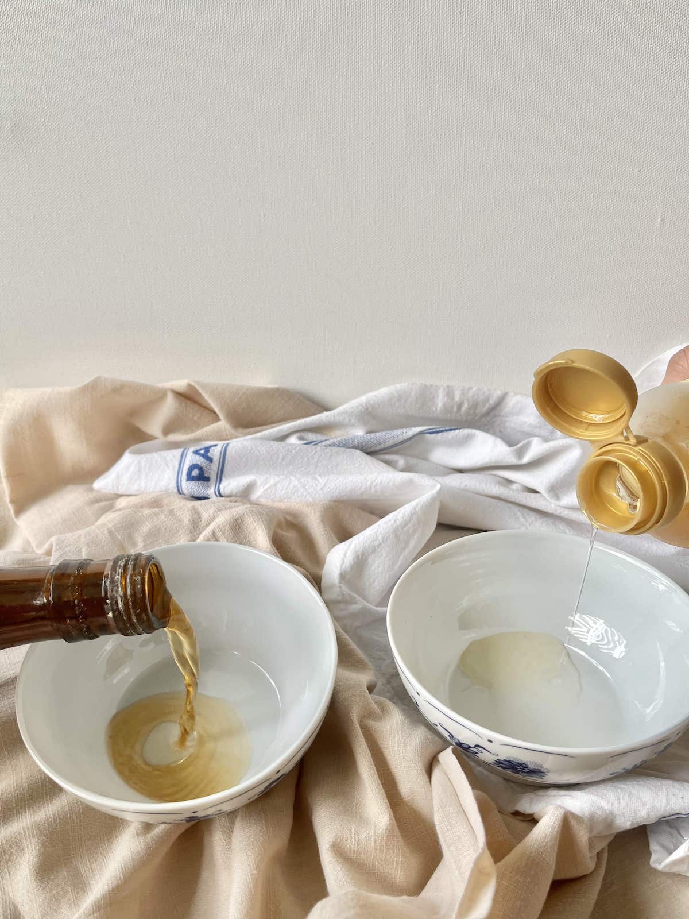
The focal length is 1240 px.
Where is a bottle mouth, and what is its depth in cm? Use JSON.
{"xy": [137, 594], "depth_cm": 46.3}
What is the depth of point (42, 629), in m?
0.471
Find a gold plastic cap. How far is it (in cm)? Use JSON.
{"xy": [585, 394], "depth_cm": 50.1}
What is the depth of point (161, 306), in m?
0.639
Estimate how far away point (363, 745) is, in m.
0.511
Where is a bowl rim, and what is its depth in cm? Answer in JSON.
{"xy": [232, 788], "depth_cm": 46.7}
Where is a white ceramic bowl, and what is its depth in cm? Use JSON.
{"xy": [237, 666], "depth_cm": 57.3}
